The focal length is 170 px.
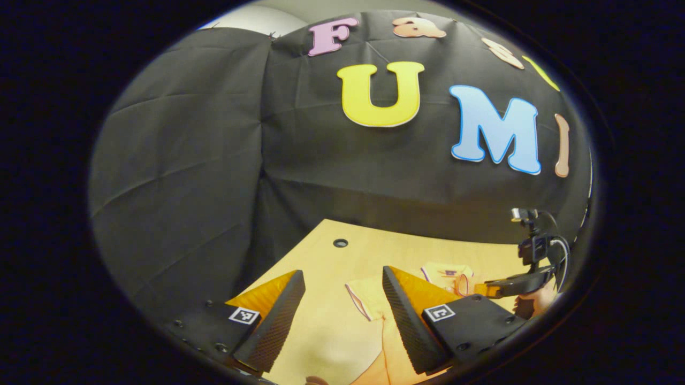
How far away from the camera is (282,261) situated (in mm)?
516

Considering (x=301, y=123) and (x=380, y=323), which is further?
(x=301, y=123)

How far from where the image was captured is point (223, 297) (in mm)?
626

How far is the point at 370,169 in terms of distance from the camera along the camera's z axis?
64.8 cm

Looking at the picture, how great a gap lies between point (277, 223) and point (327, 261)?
20.25 inches

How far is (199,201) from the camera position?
54.9 cm

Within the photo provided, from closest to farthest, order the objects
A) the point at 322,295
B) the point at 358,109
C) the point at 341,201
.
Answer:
the point at 322,295
the point at 358,109
the point at 341,201

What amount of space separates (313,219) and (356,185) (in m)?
0.319

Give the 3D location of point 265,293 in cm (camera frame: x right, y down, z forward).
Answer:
(-5.3, 7.7, 9.2)

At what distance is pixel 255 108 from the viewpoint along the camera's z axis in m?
0.708

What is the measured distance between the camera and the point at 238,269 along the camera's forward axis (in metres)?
0.750

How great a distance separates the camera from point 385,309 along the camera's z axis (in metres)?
0.343

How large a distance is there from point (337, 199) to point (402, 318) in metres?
0.674

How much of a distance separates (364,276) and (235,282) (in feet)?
2.551

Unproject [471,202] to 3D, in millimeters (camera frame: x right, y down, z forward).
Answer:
(488, 24, 517)

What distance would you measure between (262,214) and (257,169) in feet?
0.954

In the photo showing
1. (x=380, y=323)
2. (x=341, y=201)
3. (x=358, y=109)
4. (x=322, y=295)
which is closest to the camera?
(x=380, y=323)

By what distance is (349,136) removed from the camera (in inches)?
25.06

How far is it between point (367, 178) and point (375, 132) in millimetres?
205

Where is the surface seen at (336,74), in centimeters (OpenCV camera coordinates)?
(-2.8, -61.0, 56.6)

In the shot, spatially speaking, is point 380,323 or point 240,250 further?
point 240,250

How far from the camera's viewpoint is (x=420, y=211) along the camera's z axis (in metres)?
0.622

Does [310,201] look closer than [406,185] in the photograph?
No
